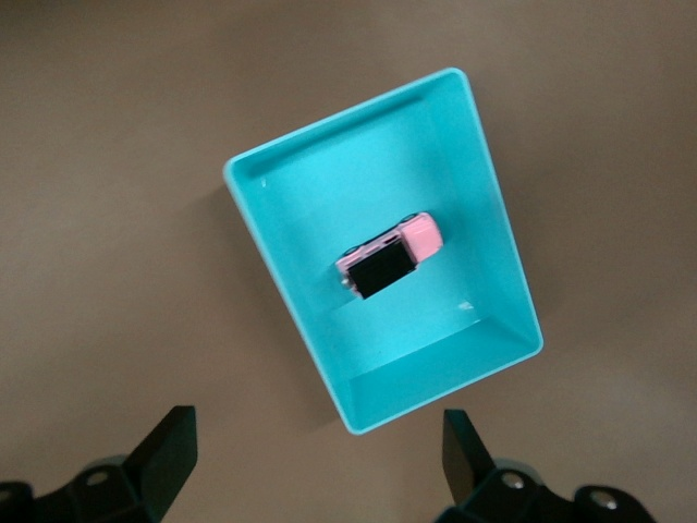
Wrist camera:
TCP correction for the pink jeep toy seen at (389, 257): 5.7cm to the right and 2.9cm up
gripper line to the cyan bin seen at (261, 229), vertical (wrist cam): 6.3cm up
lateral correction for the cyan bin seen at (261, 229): 7.5cm to the left
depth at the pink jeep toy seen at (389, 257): 48.3cm
